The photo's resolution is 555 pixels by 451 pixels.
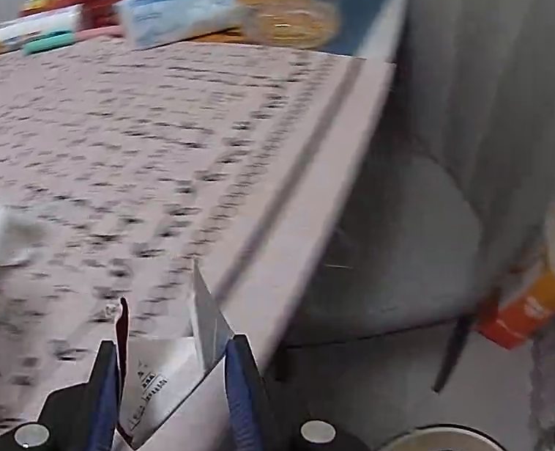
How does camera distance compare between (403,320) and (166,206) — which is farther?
(403,320)

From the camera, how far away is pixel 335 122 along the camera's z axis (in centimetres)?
36.3

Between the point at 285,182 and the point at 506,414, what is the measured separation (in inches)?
36.36

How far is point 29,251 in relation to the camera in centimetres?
25.5

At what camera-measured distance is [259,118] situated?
367mm

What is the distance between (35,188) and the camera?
0.303 meters

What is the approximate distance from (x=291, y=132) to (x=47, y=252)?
20.2 centimetres

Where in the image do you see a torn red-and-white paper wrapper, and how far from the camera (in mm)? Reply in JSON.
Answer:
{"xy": [163, 378], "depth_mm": 127}

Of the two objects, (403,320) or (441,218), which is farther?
(441,218)

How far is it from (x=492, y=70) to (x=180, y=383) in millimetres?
721

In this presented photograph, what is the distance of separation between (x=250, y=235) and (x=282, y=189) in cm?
4.8

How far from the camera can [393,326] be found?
60.6 cm

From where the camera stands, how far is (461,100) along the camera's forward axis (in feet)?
2.412

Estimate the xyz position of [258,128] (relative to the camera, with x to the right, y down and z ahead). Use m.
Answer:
(-0.014, -0.077, 0.354)

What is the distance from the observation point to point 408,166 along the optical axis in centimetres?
81.1

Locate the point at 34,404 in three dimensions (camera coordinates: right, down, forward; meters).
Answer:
(-0.112, 0.087, 0.180)

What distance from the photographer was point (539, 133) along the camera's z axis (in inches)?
19.39

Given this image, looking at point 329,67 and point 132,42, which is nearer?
point 329,67
